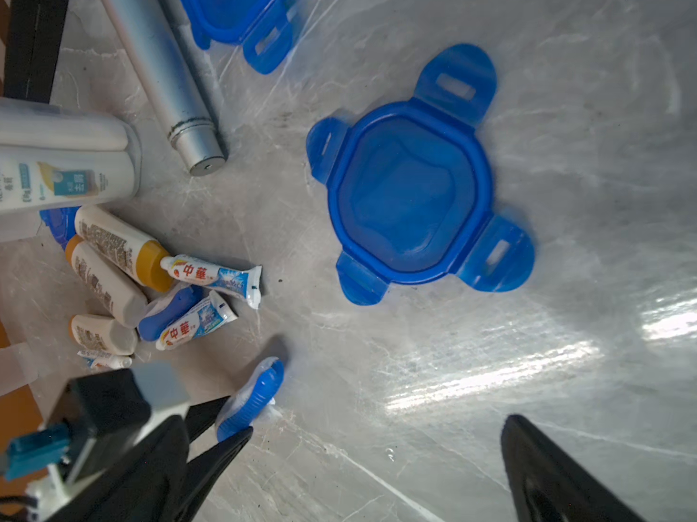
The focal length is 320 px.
The yellow cap at <155, 277> - right of the hand or not? no
In gripper-forward terms, how far away is the yellow cap at <155, 277> from the tips (millimetres)? Answer in a sentence. Only counting the approach direction, the yellow cap at <155, 277> is forward of the fingertip plane by 170 mm.
